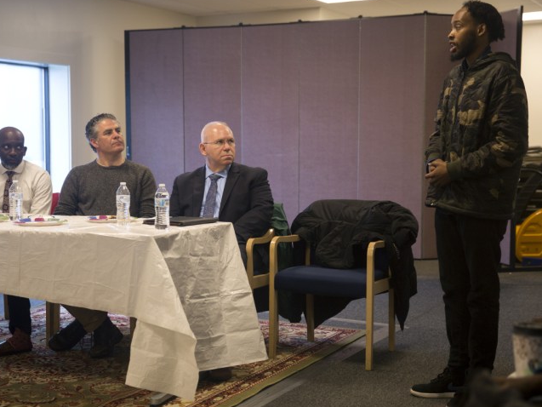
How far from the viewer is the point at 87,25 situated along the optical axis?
8.38 metres

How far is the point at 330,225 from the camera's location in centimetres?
431

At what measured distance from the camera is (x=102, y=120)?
172 inches

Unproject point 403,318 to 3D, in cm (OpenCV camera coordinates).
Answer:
(70, 61, 406)

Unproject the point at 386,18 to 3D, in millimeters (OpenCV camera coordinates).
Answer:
(1143, -1830, 7566)

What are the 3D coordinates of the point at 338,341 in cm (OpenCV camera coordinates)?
(39, 80, 444)

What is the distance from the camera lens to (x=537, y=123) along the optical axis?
1076cm

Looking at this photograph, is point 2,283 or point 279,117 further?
point 279,117

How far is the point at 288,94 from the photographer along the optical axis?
7928mm

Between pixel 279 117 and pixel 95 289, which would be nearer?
pixel 95 289

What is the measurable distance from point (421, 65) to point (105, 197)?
4.20m

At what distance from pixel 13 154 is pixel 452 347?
2699mm

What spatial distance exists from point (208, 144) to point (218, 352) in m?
1.32

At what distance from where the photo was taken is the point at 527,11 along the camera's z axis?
985 cm

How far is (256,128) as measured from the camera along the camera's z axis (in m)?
8.07

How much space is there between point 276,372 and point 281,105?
181 inches

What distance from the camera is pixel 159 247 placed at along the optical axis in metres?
3.16

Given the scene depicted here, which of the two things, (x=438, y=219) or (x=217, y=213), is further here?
(x=217, y=213)

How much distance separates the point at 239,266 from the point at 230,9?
6.81m

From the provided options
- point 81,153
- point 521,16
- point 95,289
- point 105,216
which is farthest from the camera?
point 81,153

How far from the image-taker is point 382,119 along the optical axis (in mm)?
7627

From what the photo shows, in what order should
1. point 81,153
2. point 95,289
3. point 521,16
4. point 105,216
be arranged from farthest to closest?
point 81,153 → point 521,16 → point 105,216 → point 95,289

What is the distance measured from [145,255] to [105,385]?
818 millimetres
